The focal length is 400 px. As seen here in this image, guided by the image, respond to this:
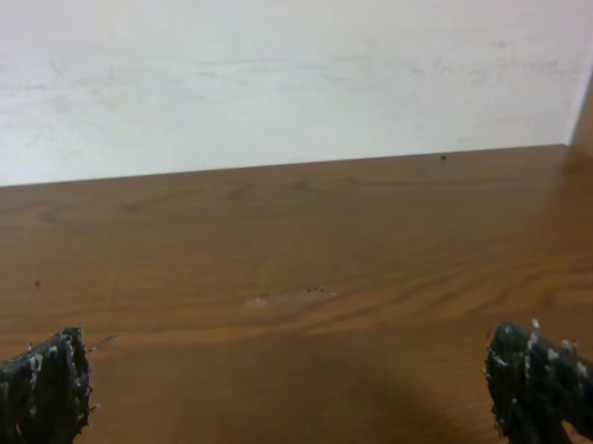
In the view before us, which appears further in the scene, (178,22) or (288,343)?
(178,22)

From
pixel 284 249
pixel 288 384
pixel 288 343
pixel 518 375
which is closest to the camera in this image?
pixel 518 375

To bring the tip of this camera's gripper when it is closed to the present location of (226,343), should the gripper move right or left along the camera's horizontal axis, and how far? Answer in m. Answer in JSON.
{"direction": "left", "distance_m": 0.050}

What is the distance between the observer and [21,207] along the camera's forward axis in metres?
0.51

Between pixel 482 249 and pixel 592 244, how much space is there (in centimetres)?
10.5

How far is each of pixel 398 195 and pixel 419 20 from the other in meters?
0.24

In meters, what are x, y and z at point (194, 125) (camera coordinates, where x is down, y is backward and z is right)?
(-0.138, -0.563, -0.145)

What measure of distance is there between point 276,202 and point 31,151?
36.3cm

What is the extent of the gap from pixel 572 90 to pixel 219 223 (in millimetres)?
561

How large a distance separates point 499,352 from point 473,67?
1.924ft

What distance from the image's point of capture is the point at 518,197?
485 mm

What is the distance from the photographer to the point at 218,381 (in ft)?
0.91

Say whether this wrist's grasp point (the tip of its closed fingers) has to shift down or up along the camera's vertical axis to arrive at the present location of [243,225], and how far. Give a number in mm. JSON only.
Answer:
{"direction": "up", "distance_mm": 31}

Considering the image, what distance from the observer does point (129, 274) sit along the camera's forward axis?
0.39 meters

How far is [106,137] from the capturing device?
1.822ft

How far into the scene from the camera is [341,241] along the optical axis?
419mm

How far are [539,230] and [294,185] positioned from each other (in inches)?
11.27

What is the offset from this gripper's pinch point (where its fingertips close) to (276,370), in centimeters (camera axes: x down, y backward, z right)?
(7.0, -18.7, -1.1)

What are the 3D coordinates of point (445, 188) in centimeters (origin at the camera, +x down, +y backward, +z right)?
(-4.3, -51.7, 18.9)

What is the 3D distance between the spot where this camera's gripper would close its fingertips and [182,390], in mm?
209

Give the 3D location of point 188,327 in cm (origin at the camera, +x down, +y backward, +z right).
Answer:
(8.5, -32.2, -8.8)

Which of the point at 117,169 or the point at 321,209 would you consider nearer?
the point at 321,209

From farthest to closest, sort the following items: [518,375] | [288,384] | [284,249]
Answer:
[284,249], [288,384], [518,375]

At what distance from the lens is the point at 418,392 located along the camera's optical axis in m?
0.26

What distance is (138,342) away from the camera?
1.022 feet

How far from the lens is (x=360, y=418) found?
248 millimetres

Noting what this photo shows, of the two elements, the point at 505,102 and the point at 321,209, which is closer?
the point at 321,209
